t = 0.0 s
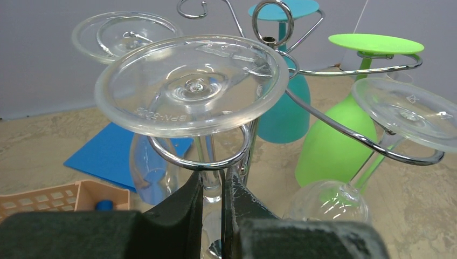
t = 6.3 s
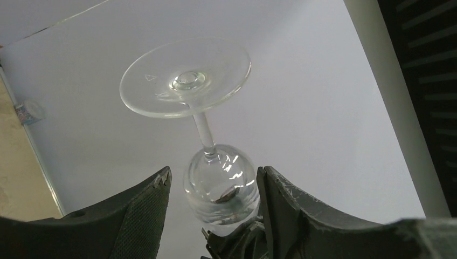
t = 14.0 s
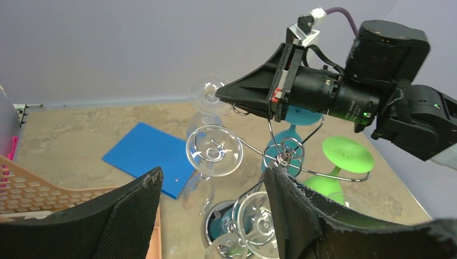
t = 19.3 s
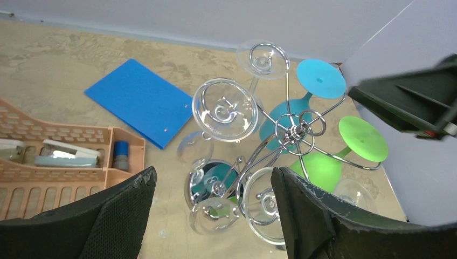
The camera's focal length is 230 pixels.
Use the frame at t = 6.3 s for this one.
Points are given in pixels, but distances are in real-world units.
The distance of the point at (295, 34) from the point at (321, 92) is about 17cm.
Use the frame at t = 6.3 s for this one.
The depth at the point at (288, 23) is 63cm.
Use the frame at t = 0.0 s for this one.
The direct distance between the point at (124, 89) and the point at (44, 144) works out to 58cm.
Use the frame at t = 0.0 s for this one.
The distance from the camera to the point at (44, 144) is 52cm.
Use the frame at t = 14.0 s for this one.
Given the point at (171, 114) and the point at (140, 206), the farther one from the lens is the point at (171, 114).
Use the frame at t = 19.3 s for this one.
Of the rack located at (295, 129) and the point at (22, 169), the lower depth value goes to the rack located at (295, 129).
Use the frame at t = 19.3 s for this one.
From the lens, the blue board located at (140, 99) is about 57cm away.
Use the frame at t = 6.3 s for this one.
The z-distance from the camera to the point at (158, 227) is 12cm.
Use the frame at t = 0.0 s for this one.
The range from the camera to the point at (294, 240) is 3cm.
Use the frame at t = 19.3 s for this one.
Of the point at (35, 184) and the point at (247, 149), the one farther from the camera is the point at (247, 149).
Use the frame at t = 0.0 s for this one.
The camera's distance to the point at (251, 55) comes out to 10cm.
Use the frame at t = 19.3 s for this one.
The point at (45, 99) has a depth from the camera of 50cm.
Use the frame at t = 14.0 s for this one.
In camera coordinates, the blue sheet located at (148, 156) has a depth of 63cm.
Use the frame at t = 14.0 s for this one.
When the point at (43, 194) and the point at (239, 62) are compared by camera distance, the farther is the point at (239, 62).
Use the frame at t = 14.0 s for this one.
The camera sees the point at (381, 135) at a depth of 28cm.
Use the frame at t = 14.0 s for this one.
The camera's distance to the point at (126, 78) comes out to 69cm.
